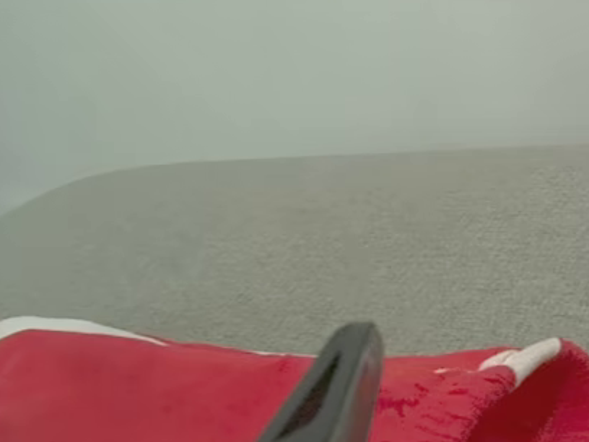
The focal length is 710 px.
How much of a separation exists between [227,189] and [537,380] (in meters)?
0.36

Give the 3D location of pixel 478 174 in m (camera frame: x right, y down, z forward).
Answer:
(0.099, -0.026, 0.385)

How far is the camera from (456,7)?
64.5 centimetres

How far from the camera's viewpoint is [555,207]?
1.042ft

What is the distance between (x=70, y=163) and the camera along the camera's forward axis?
1149 mm

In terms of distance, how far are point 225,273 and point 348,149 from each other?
47.1cm

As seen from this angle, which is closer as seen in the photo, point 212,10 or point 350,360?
point 350,360

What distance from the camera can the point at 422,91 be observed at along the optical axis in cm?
72.0

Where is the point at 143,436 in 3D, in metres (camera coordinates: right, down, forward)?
(-0.044, 0.066, 0.234)

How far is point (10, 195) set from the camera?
1.28 meters

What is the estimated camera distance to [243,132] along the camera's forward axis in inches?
35.77

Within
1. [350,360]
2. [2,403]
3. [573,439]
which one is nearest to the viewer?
[350,360]

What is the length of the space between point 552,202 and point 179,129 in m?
0.70

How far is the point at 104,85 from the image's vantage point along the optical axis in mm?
1004

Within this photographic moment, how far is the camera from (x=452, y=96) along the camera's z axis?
2.304ft

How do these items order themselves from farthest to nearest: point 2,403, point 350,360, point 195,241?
1. point 195,241
2. point 2,403
3. point 350,360

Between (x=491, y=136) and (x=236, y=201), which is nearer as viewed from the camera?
(x=236, y=201)

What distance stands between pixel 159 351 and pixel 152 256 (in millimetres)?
165

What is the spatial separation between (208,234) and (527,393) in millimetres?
292

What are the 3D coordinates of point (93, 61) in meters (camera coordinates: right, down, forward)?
(-0.236, -0.194, 0.989)

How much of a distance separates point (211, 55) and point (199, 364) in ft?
2.16

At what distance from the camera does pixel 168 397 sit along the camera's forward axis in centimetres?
24.4
